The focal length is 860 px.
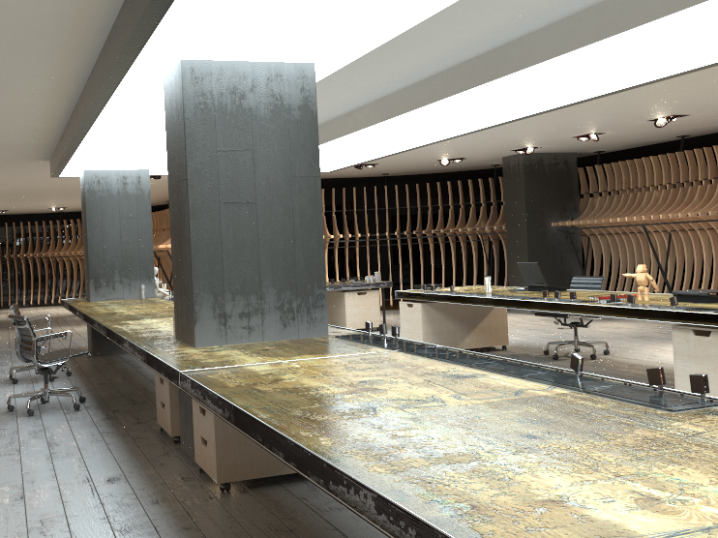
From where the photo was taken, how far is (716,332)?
605cm

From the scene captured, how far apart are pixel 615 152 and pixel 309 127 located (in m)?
12.8

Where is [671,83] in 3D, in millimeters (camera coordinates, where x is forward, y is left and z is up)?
(8665, -3092, 1843)

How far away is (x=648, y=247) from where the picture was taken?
14242mm

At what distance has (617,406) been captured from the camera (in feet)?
9.65

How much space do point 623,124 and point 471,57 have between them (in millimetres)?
5581

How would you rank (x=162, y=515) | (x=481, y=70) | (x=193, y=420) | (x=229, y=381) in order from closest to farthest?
(x=229, y=381), (x=162, y=515), (x=193, y=420), (x=481, y=70)

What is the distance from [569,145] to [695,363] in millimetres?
8348

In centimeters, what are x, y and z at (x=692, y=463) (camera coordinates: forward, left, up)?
(220, -83, -48)

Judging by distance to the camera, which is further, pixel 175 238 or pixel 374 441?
pixel 175 238

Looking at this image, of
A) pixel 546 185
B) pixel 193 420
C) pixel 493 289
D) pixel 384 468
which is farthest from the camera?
pixel 546 185

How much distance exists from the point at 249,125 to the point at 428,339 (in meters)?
5.04

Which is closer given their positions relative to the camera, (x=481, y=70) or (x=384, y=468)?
(x=384, y=468)

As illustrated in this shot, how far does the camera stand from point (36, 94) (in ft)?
23.8

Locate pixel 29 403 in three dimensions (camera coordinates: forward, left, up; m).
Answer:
(7.27, 2.83, -1.15)

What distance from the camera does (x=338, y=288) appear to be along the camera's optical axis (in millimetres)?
12915

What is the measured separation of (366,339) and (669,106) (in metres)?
6.64

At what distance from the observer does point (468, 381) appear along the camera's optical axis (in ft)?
11.7

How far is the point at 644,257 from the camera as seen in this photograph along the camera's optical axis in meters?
14.2

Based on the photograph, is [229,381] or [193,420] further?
[193,420]

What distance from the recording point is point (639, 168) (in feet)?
46.5

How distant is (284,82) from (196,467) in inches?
98.4

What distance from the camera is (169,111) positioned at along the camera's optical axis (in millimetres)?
5637
